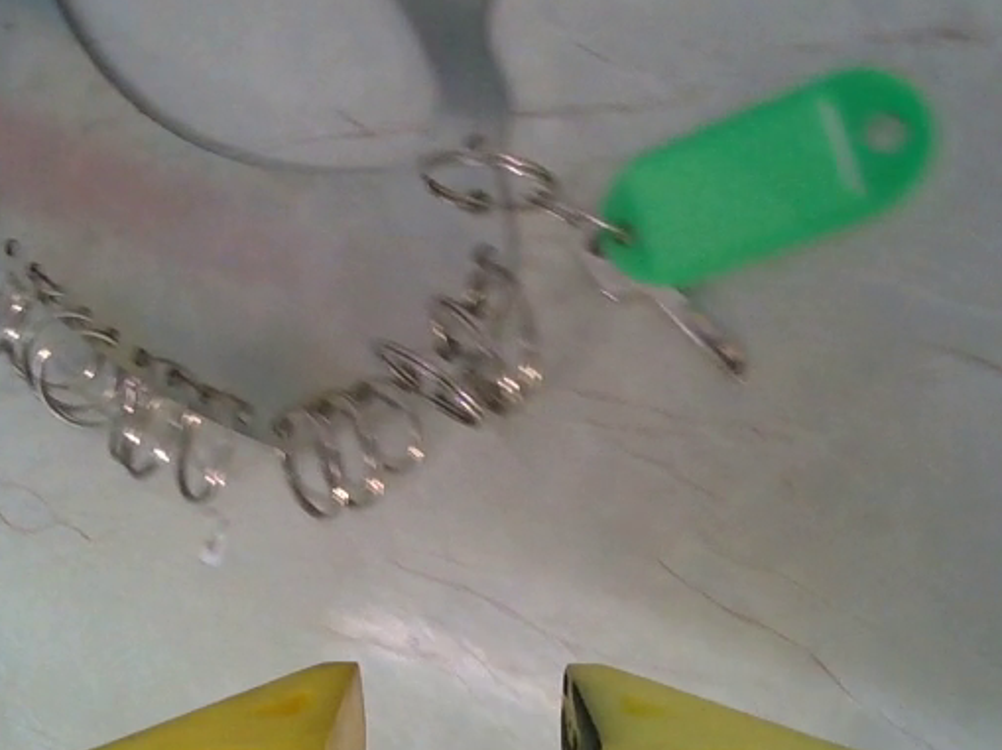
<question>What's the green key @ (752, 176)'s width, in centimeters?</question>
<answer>around 2.3 centimeters</answer>
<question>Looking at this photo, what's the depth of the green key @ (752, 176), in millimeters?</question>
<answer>around 118 millimeters</answer>
